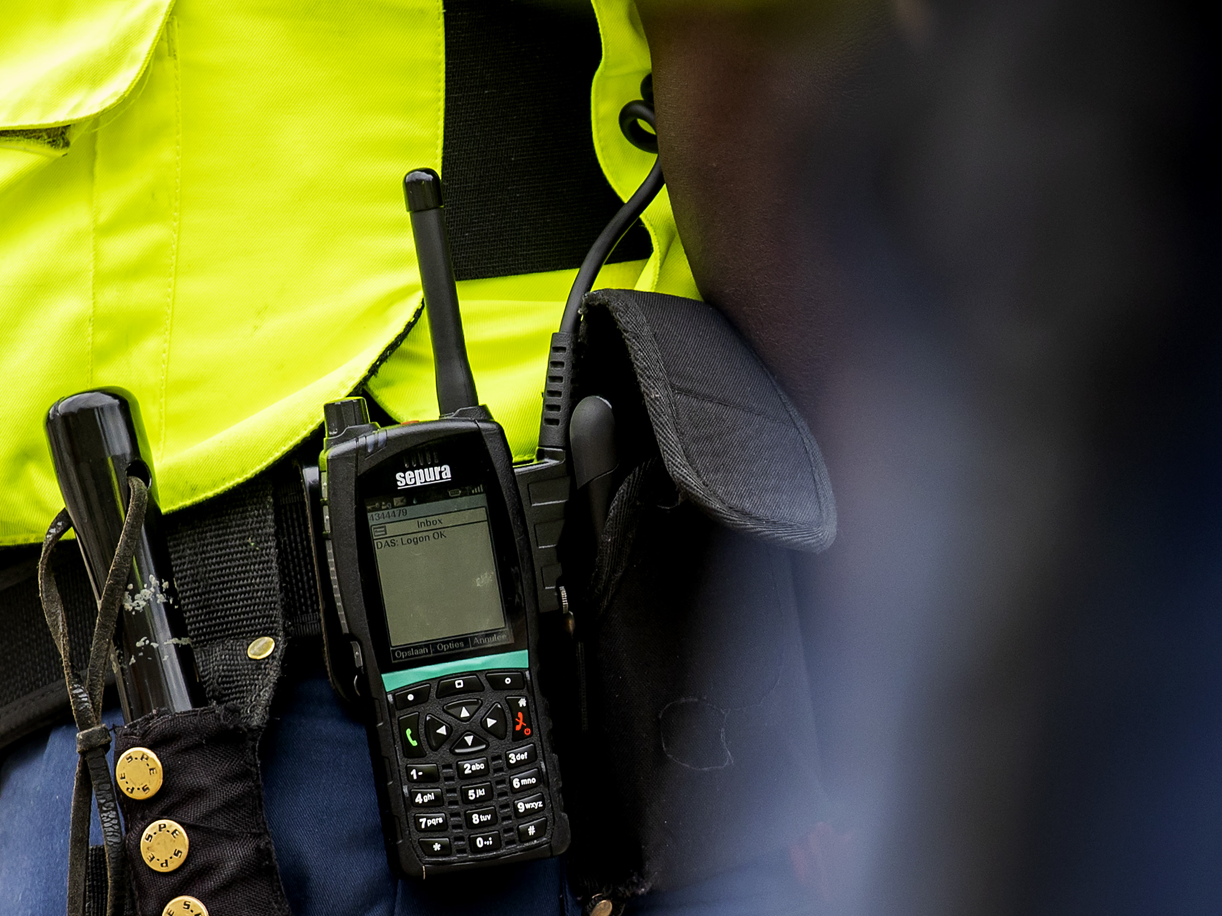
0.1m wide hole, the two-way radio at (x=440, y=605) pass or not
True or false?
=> True
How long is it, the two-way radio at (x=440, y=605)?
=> 0.194m
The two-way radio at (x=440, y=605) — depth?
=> 0.836m
